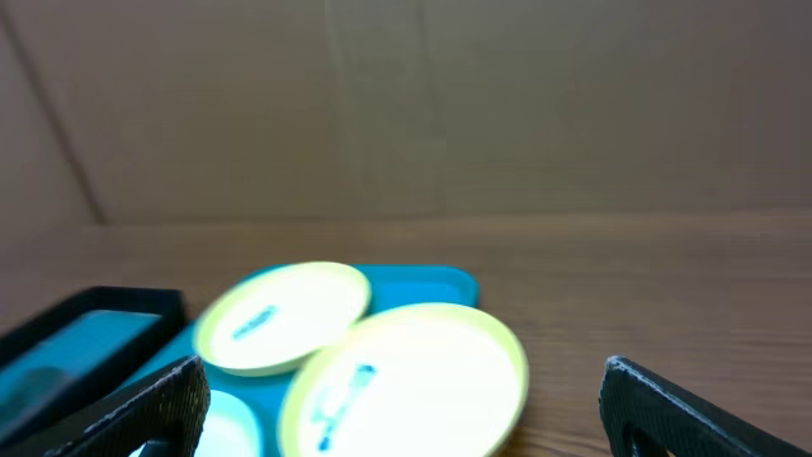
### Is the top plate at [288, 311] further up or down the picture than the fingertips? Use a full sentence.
The top plate at [288, 311] is further up in the picture.

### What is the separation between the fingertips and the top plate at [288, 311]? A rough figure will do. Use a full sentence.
The separation between the fingertips and the top plate at [288, 311] measures 391 millimetres.

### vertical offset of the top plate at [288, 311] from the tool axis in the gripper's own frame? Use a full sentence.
For the arm to point straight at the top plate at [288, 311], its up/down shift in the end effector's frame is 206 millimetres down.

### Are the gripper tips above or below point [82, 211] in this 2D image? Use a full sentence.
The gripper tips appear below point [82, 211] in the 2D image.

